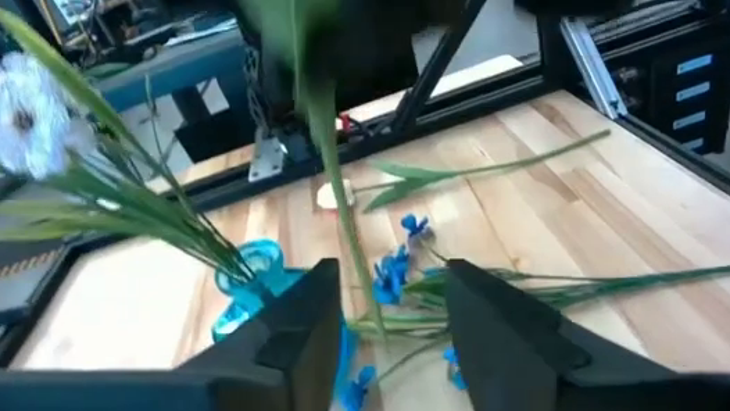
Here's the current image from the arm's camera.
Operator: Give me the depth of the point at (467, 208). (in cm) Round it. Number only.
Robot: 46
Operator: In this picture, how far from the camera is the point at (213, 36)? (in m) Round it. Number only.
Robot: 0.89
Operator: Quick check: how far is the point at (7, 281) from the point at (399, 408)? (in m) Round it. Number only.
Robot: 2.92
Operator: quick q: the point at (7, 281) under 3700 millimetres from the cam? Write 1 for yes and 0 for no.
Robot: 1
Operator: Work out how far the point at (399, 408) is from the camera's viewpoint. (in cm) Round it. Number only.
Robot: 31
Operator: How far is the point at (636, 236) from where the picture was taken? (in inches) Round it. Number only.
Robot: 15
